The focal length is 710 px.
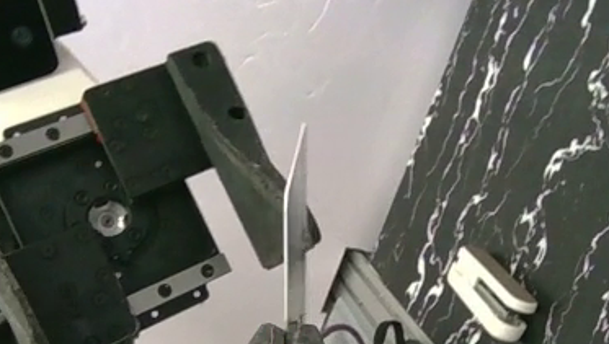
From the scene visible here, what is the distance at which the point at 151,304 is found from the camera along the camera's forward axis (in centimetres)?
29.2

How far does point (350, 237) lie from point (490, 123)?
27.3 centimetres

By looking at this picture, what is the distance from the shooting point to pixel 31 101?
1.009ft

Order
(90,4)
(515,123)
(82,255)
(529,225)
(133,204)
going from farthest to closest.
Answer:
(90,4) > (515,123) > (529,225) > (133,204) > (82,255)

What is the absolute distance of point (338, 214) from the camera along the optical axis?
885 millimetres

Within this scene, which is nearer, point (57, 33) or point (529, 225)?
point (57, 33)

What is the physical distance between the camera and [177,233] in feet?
1.006

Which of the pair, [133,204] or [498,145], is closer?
[133,204]

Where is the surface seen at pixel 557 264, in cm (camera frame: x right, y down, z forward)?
(20.1, 7.4, 55.2)

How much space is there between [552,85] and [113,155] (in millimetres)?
443

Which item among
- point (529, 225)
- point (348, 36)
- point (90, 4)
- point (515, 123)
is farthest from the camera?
point (348, 36)

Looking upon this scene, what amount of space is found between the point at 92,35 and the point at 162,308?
1.696 ft

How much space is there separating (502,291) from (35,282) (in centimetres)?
39.4

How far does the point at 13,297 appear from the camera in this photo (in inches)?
8.76

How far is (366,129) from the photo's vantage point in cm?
86.1

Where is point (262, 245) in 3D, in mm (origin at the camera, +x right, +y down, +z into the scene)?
(-16, 29, 277)

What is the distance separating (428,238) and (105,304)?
1.668 feet

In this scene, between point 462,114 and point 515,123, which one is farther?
point 462,114

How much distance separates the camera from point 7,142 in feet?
0.959

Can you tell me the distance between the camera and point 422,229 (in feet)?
2.504

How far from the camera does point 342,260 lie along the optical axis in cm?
91.2

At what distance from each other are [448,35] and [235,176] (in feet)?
1.983

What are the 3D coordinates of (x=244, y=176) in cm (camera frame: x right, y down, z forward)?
(-2.2, 0.2, 26.8)
